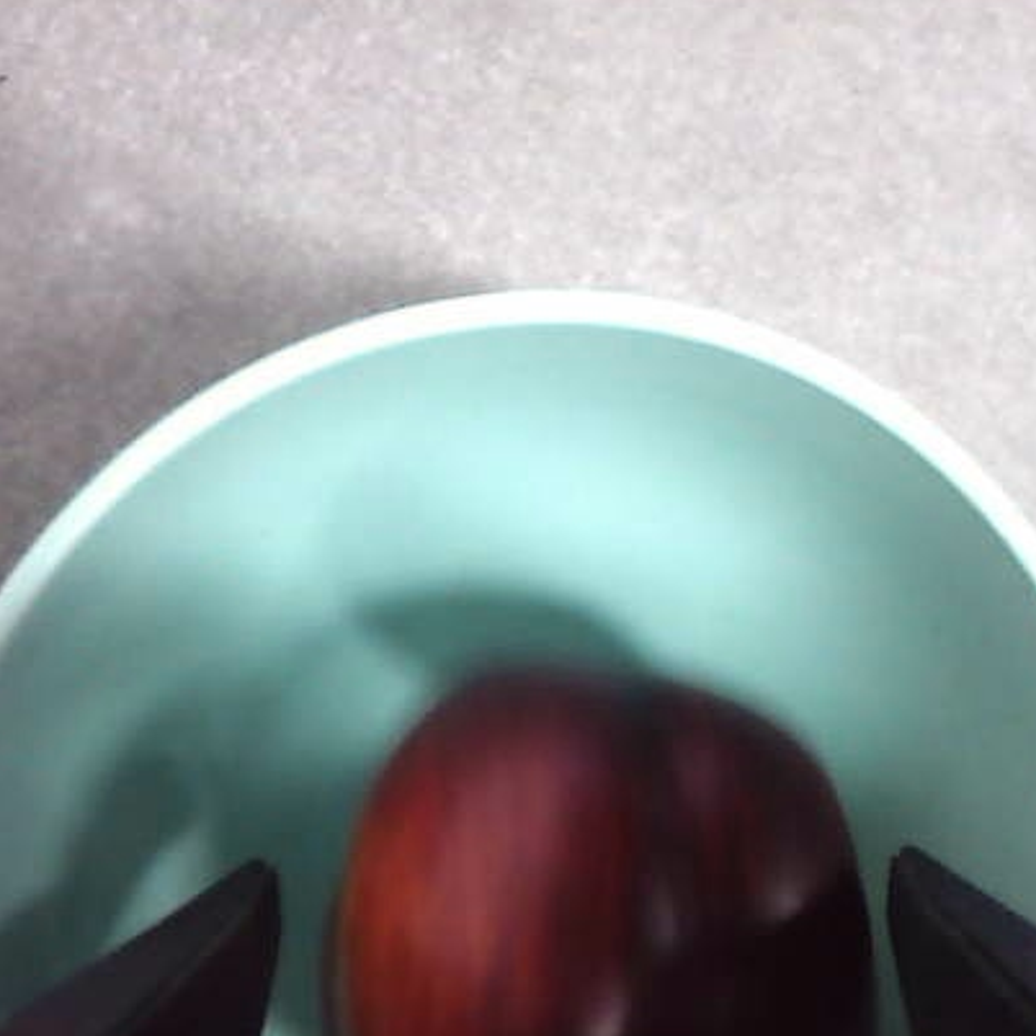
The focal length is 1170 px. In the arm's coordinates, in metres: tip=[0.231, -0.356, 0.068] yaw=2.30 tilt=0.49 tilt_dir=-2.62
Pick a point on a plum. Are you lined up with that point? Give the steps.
Plum: at (596, 970)
Spot straight below the gripper: (598, 888)
Error right in the image ≈ -0.002 m
Error up in the image ≈ -0.005 m
Image right, in the arm's axes = (cos(yaw), sin(yaw)) = (cos(2.30), sin(2.30)) = (-0.666, 0.746)
Image up, in the arm's axes = (-sin(yaw), cos(yaw)) = (-0.746, -0.666)
Move = error right * image right + error up * image up = -0.002 * (-0.666, 0.746) + (-0.005) * (-0.746, -0.666) = (0.005, 0.002) m
New position = tip + move = (0.231, -0.356) + (0.005, 0.002) = (0.236, -0.354) m
Length of the move = sqrt(0.005^2 + 0.002^2) = 0.005 m
Lined up (within 0.02 m)? 0.005 < 0.02, so yes
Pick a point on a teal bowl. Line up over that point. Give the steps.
Teal bowl: at (516, 423)
Spot straight below the gripper: (598, 888)
Error right in the image ≈ -0.007 m
Error up in the image ≈ 0.052 m
Image right, in the arm's axes = (cos(yaw), sin(yaw)) = (cos(2.30), sin(2.30)) = (-0.666, 0.746)
Image up, in the arm's axes = (-sin(yaw), cos(yaw)) = (-0.746, -0.666)
Move = error right * image right + error up * image up = -0.007 * (-0.666, 0.746) + 0.052 * (-0.746, -0.666) = (-0.034, -0.040) m
New position = tip + move = (0.231, -0.356) + (-0.034, -0.040) = (0.197, -0.396) m
Length of the move = sqrt((-0.034)^2 + (-0.040)^2) = 0.052 m
Lined up before moving (within 0.02 m)? 0.052 >= 0.02, so no
